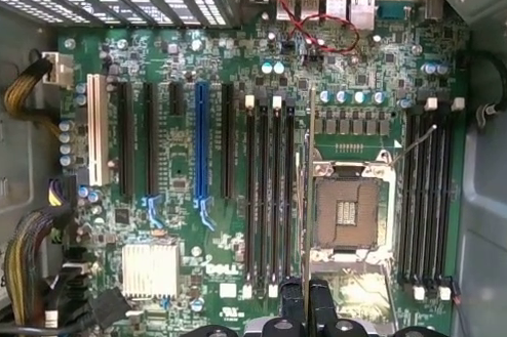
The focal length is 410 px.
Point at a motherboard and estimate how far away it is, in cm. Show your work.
Position in the image: (245, 159)
Edge pixels: (77, 198), (460, 174)
Span in pixels = √((460 - 77)² + (198 - 174)²) = 384 px
Physical span ≈ 30.7 cm
Depth = focal length · physical span / span in pixels = 410 · 30.7 / 384 = 32.8 cm
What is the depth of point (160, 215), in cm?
32.9
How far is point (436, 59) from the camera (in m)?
0.311
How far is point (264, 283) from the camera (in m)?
0.328
